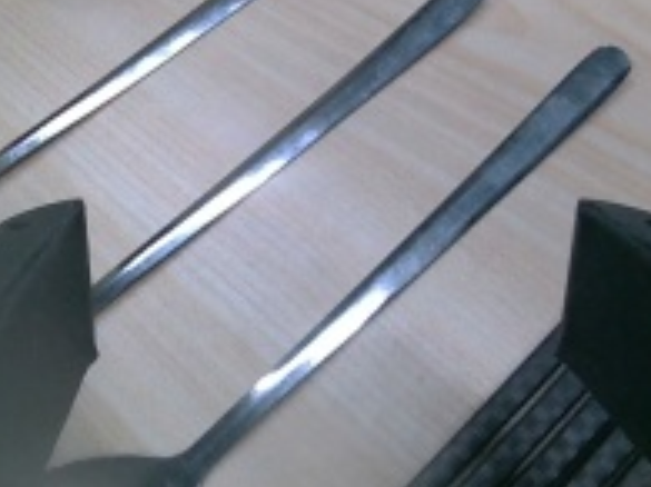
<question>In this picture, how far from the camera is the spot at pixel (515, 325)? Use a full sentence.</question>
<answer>The spot at pixel (515, 325) appears at a camera distance of 0.148 metres.</answer>
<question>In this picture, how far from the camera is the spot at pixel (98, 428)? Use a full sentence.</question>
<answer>The spot at pixel (98, 428) appears at a camera distance of 0.141 metres.</answer>
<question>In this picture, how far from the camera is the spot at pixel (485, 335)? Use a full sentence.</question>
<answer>The spot at pixel (485, 335) appears at a camera distance of 0.147 metres.</answer>
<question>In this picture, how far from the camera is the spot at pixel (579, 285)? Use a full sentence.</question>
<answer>The spot at pixel (579, 285) appears at a camera distance of 0.099 metres.</answer>
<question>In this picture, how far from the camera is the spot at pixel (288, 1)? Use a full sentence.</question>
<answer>The spot at pixel (288, 1) appears at a camera distance of 0.187 metres.</answer>
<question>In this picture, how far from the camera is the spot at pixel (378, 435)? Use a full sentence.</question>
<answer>The spot at pixel (378, 435) appears at a camera distance of 0.140 metres.</answer>
